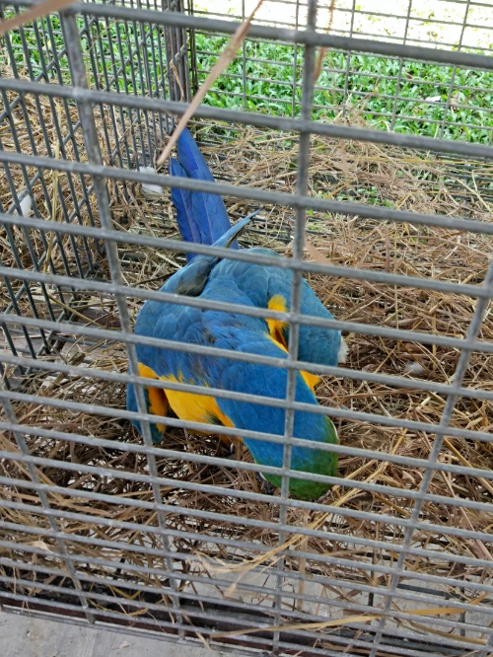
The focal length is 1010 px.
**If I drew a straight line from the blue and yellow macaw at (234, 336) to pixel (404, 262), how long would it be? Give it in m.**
Close to 0.48 m.

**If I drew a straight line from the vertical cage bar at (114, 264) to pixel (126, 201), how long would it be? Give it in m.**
Close to 0.90 m.

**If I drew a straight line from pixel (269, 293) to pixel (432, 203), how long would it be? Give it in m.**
Close to 0.51 m.

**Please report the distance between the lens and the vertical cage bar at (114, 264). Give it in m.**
The camera is 0.97 m from the vertical cage bar at (114, 264).

